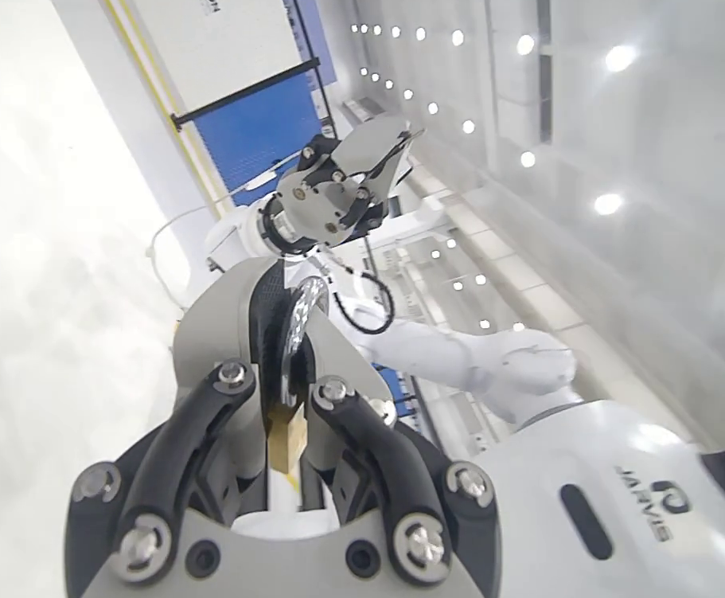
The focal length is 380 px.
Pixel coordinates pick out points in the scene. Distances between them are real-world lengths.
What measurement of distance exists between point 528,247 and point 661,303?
2840mm

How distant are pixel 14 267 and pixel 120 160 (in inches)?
11.92

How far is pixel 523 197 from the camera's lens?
9.92 meters

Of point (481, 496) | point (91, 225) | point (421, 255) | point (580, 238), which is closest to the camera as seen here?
point (481, 496)

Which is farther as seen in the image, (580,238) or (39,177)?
(580,238)

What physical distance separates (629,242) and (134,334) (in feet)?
31.78

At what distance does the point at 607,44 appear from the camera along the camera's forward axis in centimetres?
760.3

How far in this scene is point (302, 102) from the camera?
9.447 feet

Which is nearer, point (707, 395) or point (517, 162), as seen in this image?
point (707, 395)

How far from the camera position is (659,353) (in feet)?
26.73

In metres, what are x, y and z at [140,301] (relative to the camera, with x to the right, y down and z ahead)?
(-0.297, 0.003, 0.469)

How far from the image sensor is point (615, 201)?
8300mm

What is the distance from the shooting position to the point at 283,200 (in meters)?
0.32

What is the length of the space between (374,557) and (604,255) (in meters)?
10.11

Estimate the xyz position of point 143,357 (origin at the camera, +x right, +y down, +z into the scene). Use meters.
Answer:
(-0.278, 0.075, 0.445)

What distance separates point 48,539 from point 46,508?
0.90 inches

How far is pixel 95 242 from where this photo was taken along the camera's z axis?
1.296ft

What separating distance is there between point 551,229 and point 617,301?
199.5 centimetres

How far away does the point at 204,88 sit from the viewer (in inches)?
104.97

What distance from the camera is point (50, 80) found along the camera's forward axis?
0.38 meters

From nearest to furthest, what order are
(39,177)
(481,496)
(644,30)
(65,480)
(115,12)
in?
1. (481,496)
2. (65,480)
3. (39,177)
4. (115,12)
5. (644,30)

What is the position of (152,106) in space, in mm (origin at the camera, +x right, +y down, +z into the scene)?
(-1522, -1424, 2525)

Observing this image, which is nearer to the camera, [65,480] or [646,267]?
[65,480]
